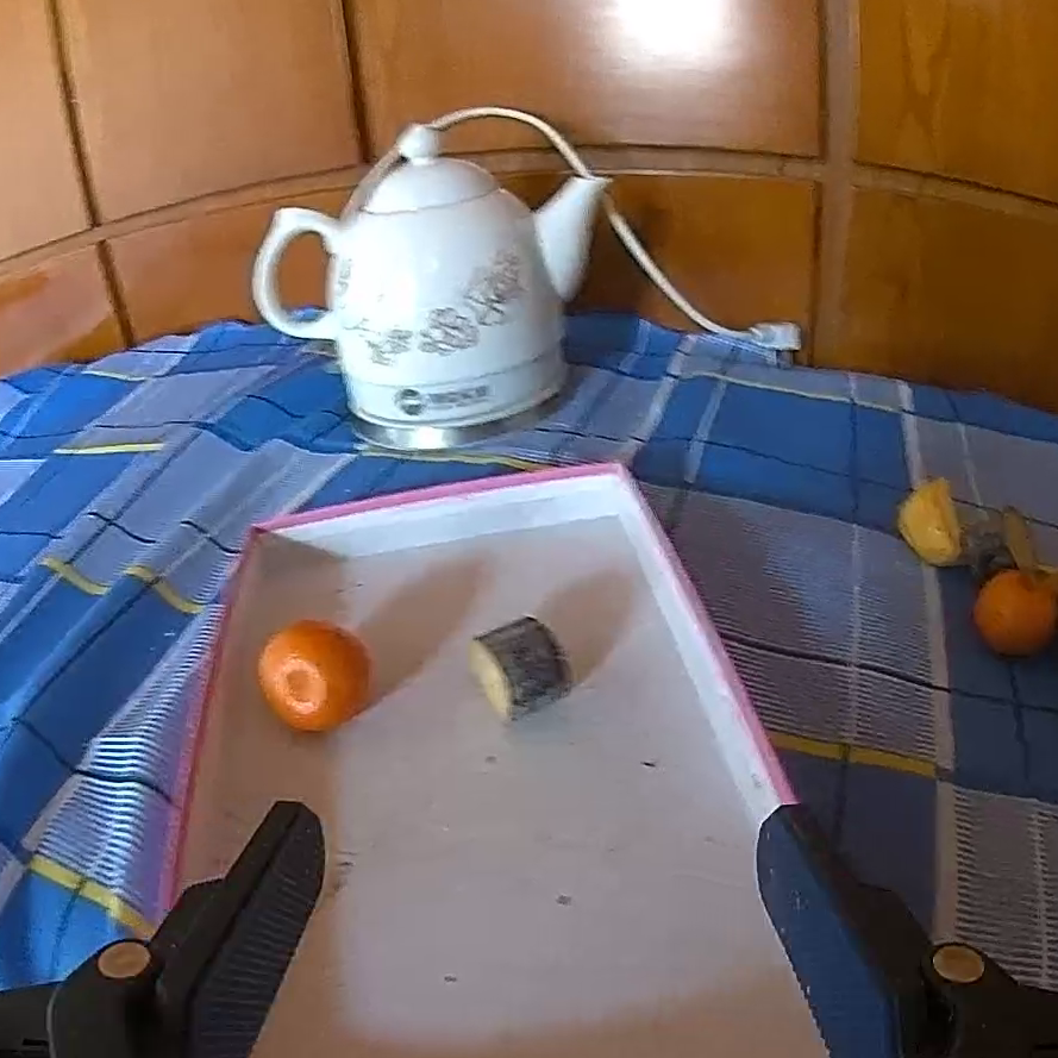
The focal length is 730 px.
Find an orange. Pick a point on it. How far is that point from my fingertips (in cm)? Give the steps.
Where the fingertips would meet: pixel (537, 807), depth ≈ 13.1 cm
Orange: pixel (315, 675), depth ≈ 25.4 cm
Forward = object depth - fingertip depth = 25.4 - 13.1 = 12.3 cm
Right of the fingertips ≈ -8.0 cm
Down from the fingertips ≈ -1.4 cm
Distance = √(forward² + right² + down²) = √(12.3² + (-8.0)² + (-1.4)²) = 14.7 cm
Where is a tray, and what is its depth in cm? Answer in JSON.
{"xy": [540, 996], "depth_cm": 19.0}
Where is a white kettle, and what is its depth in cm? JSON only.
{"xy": [448, 282], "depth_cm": 38.6}
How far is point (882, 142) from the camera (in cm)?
40.4
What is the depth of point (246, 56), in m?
0.483
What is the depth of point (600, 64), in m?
0.432
